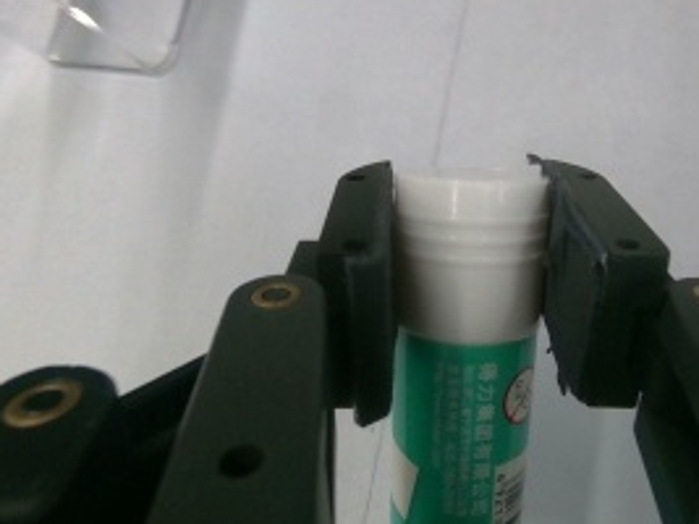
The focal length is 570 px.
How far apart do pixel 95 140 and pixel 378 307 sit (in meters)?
0.181

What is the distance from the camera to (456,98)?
0.178 meters

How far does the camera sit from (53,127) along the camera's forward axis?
234 millimetres

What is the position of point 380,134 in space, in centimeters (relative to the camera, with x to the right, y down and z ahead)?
(1.1, -4.1, 18.5)

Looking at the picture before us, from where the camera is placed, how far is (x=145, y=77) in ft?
0.734

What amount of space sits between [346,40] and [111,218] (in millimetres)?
105

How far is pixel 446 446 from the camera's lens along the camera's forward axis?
0.102 metres

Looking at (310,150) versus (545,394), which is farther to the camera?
(310,150)

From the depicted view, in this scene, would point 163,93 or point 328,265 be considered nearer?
point 328,265

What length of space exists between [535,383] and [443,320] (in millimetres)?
71

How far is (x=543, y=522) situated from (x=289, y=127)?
0.146 m

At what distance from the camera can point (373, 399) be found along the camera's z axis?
0.086 meters

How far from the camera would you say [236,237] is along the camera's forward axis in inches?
7.73

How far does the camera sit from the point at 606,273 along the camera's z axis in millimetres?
75

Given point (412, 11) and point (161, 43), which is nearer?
point (412, 11)

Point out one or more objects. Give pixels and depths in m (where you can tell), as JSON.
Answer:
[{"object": "clear box", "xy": [119, 9]}, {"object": "glue stick", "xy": [467, 344], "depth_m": 0.097}]

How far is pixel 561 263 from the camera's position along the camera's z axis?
91 mm

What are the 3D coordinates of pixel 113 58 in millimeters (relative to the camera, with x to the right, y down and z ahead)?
(-87, -76, 228)
